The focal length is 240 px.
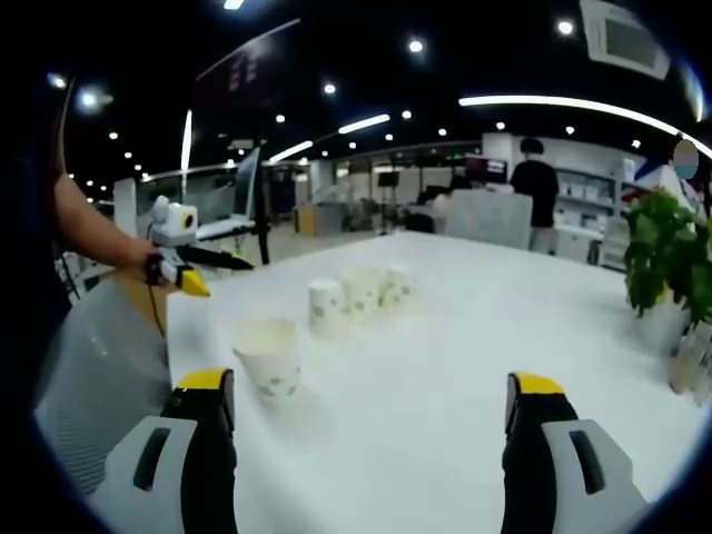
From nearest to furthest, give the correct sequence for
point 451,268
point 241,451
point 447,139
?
1. point 241,451
2. point 451,268
3. point 447,139

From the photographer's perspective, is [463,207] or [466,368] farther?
[463,207]

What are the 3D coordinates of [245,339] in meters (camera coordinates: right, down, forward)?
(-0.126, 0.072, 0.215)

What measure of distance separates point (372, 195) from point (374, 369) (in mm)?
5241

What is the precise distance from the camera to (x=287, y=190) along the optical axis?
507.9 centimetres

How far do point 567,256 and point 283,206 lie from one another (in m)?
5.482

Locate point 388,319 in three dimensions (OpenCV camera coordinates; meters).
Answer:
(0.040, 0.088, 0.412)

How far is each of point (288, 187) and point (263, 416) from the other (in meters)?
5.551

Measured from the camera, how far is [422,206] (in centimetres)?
458.6

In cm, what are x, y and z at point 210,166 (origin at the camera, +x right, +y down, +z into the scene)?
(-406.7, -272.2, 474.5)

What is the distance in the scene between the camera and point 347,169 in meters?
5.165

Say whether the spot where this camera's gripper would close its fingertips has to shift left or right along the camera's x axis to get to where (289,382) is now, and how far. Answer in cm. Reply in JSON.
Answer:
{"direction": "left", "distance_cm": 9.0}

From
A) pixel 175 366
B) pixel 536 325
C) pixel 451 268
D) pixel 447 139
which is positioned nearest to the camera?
pixel 175 366

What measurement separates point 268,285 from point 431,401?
497 millimetres

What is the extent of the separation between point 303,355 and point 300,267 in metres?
0.442

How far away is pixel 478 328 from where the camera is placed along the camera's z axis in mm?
365

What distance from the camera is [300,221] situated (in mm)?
5132

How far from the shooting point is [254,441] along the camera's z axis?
0.170 m

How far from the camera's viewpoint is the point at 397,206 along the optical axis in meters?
5.171

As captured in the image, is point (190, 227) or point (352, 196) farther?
point (352, 196)

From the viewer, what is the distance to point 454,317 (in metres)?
0.407

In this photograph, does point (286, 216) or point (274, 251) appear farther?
point (286, 216)

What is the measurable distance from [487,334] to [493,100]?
3.586 meters

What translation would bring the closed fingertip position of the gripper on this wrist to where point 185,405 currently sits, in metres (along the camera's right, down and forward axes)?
(-0.081, -0.003, -0.068)

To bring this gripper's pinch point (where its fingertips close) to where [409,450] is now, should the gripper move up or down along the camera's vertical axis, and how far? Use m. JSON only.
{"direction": "down", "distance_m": 0.113}

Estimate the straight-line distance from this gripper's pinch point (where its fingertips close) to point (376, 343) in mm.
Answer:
227

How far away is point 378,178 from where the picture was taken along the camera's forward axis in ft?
15.652
